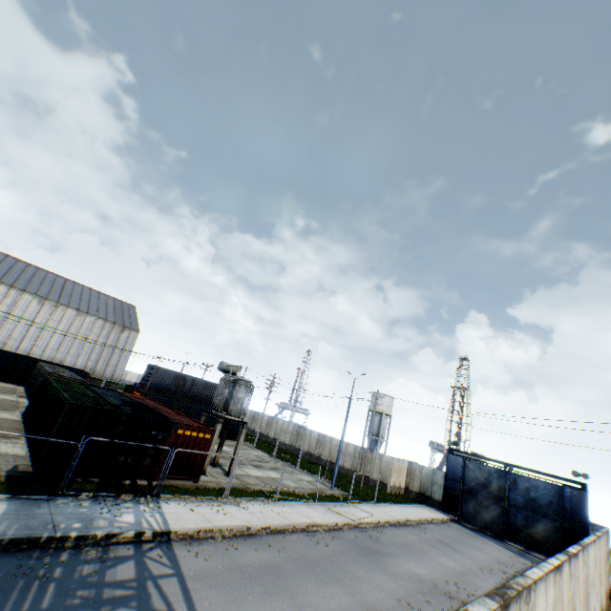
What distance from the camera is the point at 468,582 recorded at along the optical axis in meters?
15.0

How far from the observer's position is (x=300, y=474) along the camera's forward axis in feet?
94.1

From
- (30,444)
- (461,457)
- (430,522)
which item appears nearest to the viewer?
(30,444)

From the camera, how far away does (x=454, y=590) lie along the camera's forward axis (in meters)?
13.7

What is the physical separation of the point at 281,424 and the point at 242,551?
35697 millimetres

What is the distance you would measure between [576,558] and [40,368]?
42188mm

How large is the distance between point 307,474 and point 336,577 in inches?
741

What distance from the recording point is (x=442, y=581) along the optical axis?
14.3 metres

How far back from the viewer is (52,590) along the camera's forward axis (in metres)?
7.36

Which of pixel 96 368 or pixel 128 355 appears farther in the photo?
pixel 128 355

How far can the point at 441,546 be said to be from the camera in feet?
64.6

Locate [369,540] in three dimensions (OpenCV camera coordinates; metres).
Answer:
(3.58, 13.08, 16.98)

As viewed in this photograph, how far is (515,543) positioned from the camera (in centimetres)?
2650

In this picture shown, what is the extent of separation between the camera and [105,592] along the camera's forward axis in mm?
7777

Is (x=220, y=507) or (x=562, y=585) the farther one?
(x=220, y=507)

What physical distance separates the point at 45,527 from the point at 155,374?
26.7 meters

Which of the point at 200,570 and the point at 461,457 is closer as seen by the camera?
the point at 200,570

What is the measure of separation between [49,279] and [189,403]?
39.1 metres

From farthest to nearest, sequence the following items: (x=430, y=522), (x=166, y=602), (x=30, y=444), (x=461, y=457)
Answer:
(x=461, y=457), (x=430, y=522), (x=30, y=444), (x=166, y=602)

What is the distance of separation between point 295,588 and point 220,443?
46.5 feet

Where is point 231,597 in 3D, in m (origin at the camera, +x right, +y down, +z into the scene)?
(-2.17, 8.56, 8.97)

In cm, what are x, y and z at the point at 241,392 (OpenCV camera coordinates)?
(-468, 634, 2217)

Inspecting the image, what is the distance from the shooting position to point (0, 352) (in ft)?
109
